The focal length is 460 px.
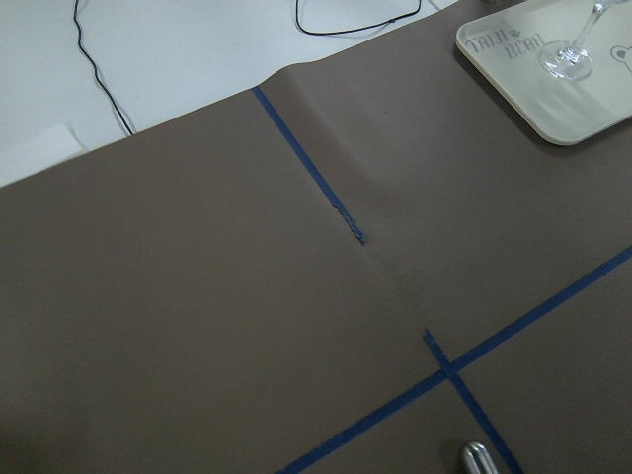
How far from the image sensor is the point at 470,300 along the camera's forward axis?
1.465 feet

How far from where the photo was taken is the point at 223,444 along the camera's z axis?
38.2 cm

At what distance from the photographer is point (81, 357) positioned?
0.411 meters

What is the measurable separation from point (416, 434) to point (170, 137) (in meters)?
0.400

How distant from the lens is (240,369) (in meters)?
0.411

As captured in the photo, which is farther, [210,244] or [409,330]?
[210,244]

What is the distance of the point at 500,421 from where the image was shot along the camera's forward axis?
0.397 meters

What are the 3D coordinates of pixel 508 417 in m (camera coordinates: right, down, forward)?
(0.167, 0.155, 0.399)

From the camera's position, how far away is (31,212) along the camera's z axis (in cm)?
47.5

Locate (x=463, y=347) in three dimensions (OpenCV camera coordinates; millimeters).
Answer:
(136, 100, 426)

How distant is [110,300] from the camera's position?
43.6 cm

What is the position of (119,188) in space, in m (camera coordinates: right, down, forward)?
(-0.210, -0.055, 0.491)

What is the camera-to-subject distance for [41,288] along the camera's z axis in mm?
439

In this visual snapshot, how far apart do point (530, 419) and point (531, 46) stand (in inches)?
18.60

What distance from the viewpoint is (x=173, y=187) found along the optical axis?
0.494 m

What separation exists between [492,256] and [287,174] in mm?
232

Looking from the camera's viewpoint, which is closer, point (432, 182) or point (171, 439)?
point (171, 439)

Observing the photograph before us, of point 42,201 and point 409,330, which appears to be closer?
point 409,330

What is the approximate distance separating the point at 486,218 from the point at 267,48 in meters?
0.457

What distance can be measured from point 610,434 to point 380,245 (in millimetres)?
260

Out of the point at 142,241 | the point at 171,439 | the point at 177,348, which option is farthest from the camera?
the point at 142,241

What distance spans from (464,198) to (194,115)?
324 mm

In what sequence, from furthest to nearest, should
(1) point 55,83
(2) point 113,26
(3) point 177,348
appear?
(2) point 113,26 → (1) point 55,83 → (3) point 177,348
